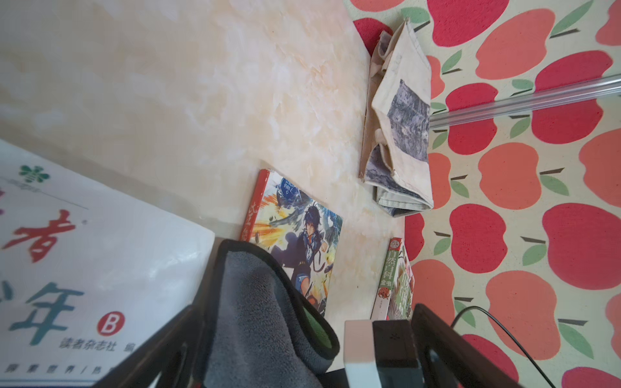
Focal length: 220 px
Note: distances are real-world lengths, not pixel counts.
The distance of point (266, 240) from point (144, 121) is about 5.3 inches.
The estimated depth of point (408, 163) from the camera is 17.9 inches.
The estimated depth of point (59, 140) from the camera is 4.7 inches.
